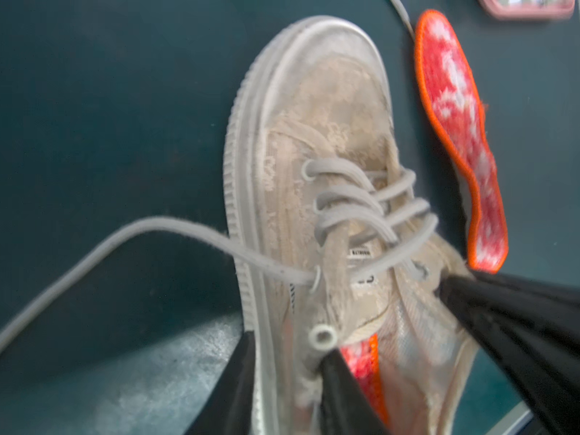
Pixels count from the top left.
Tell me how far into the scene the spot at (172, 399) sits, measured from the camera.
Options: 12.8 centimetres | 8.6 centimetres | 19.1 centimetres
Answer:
12.8 centimetres
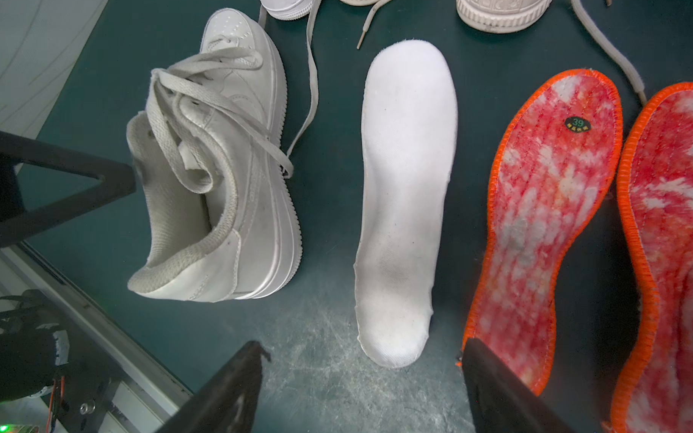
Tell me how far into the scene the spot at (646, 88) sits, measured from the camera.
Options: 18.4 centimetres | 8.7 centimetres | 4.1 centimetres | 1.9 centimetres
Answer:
18.4 centimetres
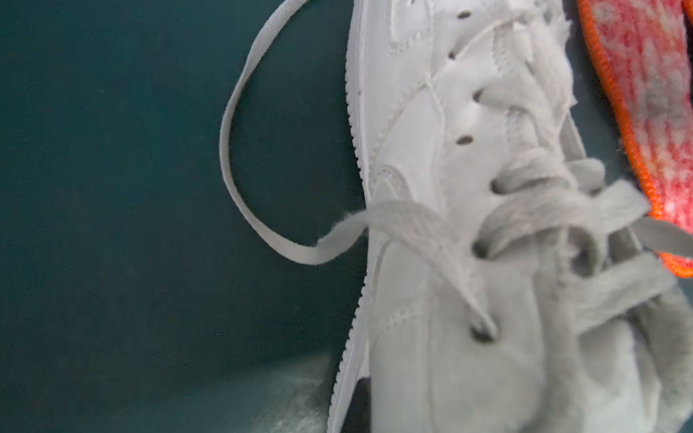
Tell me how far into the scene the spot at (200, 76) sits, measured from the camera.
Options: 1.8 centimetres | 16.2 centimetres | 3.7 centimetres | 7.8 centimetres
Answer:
16.2 centimetres
